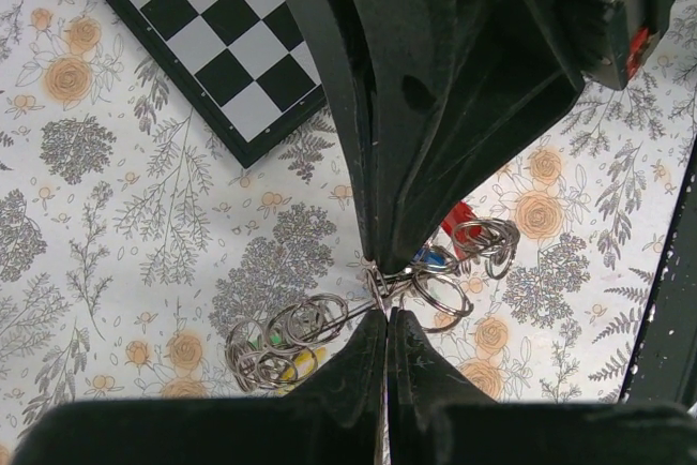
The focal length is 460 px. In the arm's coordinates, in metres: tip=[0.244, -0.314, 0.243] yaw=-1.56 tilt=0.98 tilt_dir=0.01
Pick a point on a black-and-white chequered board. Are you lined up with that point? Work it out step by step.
Black-and-white chequered board: at (226, 45)
Going straight down, the gripper lands at: (395, 315)
Gap right in the image ≈ -0.137 m
Gap up in the image ≈ 0.214 m
Image right, in the arm's axes = (cos(yaw), sin(yaw)) = (cos(-1.56), sin(-1.56)) = (0.011, -1.000)
Image up, in the arm's axes = (-sin(yaw), cos(yaw)) = (1.000, 0.011)
Move = gap right × image right + gap up × image up = -0.137 × (0.011, -1.000) + 0.214 × (1.000, 0.011) = (0.212, 0.139) m
Goal = tip + move = (0.244, -0.314) + (0.212, 0.139) = (0.456, -0.175) m
Distance to move = √(0.212² + 0.139²) = 0.254 m
Lined up (within 0.02 m)? 0.254 ≥ 0.02, so no
